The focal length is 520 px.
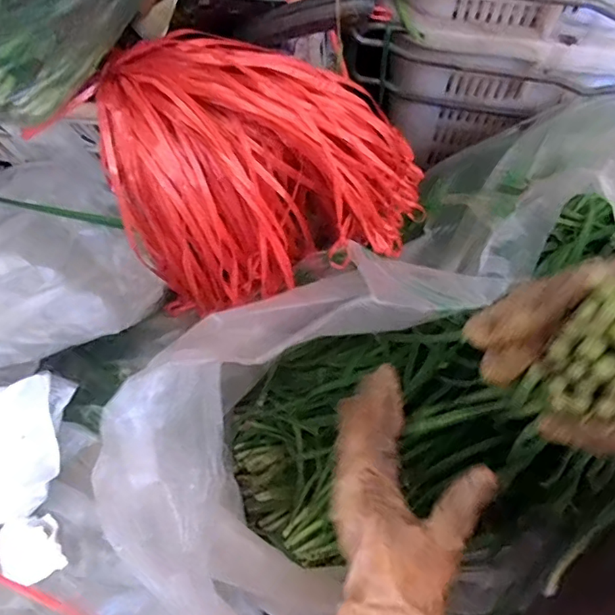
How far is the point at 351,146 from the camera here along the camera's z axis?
400 millimetres

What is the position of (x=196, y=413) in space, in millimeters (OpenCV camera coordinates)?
(-58, 55, 269)

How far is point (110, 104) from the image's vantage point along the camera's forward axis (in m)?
0.379

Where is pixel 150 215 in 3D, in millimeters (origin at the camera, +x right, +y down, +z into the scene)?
(-128, -75, 421)

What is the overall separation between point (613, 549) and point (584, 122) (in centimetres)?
40.1

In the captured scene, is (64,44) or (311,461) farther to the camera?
(311,461)

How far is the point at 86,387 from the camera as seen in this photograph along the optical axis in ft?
1.804

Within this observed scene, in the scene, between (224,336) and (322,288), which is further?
(322,288)

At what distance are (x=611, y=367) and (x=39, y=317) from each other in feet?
1.493

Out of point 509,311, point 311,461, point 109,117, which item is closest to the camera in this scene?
point 509,311

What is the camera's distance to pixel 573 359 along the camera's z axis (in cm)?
20.4

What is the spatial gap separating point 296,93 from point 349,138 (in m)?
0.052

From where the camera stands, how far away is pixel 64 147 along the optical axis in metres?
0.474

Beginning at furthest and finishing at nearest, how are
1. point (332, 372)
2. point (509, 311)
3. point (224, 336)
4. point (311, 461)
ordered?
point (332, 372), point (311, 461), point (224, 336), point (509, 311)

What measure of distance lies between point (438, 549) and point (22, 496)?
32.7 centimetres

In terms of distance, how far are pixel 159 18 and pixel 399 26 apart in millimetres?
238

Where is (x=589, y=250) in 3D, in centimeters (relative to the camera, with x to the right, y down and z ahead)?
(30.8, -6.2, 56.3)

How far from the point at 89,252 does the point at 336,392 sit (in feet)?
0.949

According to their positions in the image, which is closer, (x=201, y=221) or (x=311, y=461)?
(x=201, y=221)

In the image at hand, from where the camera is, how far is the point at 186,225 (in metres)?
0.415

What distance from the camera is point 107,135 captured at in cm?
38.5

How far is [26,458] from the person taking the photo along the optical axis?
424mm

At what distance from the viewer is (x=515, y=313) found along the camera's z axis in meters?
0.237
